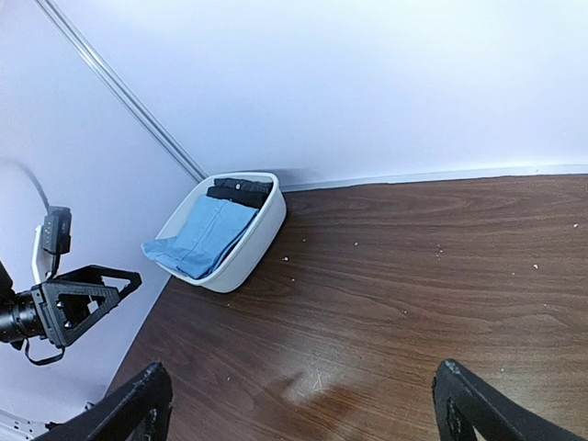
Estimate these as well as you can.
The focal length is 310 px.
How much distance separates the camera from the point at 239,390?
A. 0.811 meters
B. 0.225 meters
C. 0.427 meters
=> C
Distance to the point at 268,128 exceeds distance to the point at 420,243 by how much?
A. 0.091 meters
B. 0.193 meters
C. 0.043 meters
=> B
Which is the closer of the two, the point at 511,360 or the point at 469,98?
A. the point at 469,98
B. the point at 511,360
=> B
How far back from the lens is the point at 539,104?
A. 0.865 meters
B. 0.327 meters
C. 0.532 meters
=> B
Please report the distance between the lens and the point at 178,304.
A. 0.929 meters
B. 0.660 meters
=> B
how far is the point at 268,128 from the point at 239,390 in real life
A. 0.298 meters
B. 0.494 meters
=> B
